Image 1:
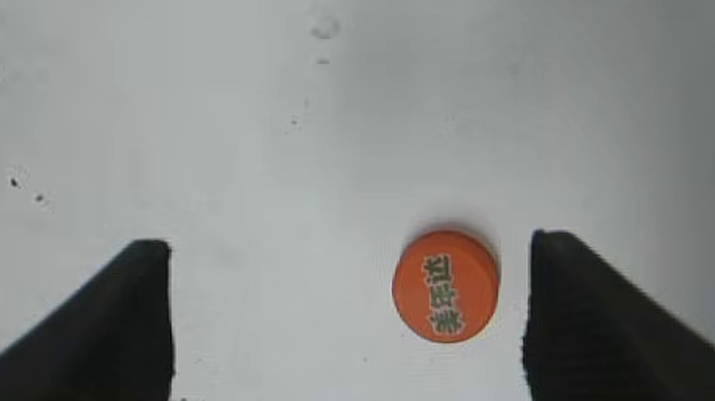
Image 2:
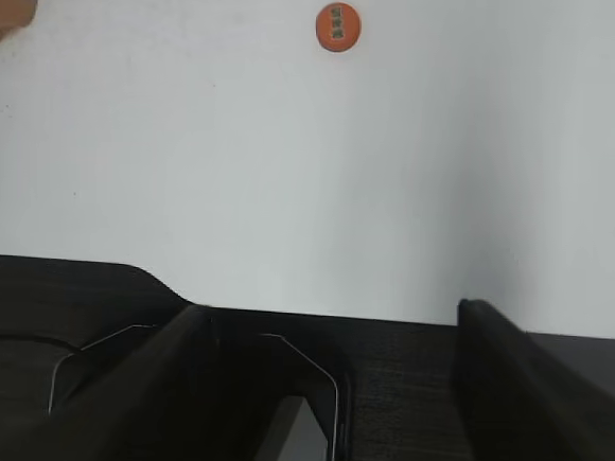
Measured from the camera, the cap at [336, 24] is 33.6 cm away.
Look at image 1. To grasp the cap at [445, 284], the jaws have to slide right.
